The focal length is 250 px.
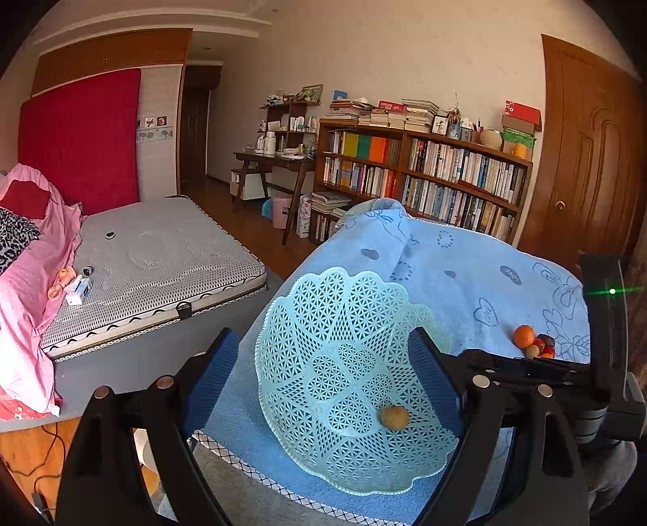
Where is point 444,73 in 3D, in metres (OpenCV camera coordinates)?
(0.843, -1.314, 1.161)

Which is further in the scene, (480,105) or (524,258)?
(480,105)

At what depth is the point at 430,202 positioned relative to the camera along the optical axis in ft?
4.769

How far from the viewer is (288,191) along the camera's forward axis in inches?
111.96

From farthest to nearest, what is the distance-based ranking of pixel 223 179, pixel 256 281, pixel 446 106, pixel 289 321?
pixel 223 179, pixel 446 106, pixel 256 281, pixel 289 321

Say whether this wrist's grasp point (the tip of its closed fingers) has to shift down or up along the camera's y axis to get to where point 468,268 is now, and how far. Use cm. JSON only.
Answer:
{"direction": "up", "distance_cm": 2.8}

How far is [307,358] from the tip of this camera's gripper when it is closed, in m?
0.114

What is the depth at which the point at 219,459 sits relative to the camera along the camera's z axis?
0.408ft

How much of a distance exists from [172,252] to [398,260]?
3.635 ft

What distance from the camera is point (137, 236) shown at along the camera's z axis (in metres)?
1.202

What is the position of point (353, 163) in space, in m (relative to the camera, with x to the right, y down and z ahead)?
(0.253, -0.795, 1.826)

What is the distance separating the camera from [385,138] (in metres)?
1.580

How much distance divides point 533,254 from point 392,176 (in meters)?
1.100

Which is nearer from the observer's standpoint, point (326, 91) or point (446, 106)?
point (446, 106)

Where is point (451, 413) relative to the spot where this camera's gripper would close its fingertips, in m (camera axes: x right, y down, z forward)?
(0.044, 0.015, -0.066)

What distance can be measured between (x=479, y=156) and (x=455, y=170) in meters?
0.186

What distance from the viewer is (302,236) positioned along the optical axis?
234.0 centimetres

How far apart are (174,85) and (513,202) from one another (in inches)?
151.47

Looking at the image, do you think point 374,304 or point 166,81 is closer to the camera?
point 374,304

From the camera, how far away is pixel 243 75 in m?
3.068

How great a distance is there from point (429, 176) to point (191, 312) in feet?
4.896

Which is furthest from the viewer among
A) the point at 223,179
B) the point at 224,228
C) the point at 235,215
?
the point at 223,179

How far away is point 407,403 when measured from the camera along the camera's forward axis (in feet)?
0.742

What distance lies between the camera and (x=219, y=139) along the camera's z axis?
161.85 inches

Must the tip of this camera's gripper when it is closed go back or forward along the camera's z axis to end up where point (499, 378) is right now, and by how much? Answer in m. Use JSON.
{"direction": "back", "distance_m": 0.019}

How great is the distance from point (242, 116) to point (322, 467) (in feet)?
13.966

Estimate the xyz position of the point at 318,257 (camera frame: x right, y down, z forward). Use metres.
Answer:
(-0.005, -0.012, 0.382)
